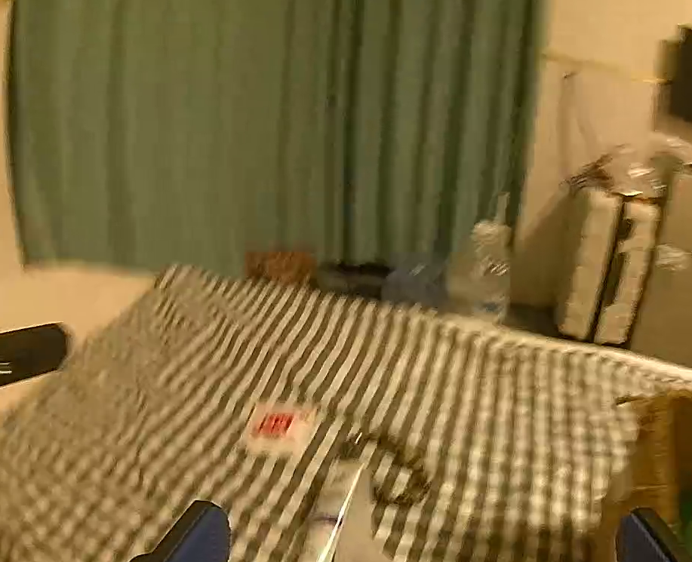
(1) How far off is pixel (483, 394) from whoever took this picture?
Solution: 0.4 m
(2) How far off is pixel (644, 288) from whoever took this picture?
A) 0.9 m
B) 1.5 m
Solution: B)
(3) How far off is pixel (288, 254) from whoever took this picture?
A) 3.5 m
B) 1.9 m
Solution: B)
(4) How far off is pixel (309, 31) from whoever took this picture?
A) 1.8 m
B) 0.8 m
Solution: A)
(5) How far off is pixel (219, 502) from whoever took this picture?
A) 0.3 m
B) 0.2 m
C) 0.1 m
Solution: A)
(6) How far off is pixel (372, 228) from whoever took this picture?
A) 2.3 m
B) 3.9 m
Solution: A)
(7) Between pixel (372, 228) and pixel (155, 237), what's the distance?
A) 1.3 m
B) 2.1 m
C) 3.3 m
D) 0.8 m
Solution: A)
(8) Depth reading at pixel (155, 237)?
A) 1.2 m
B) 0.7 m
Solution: A)
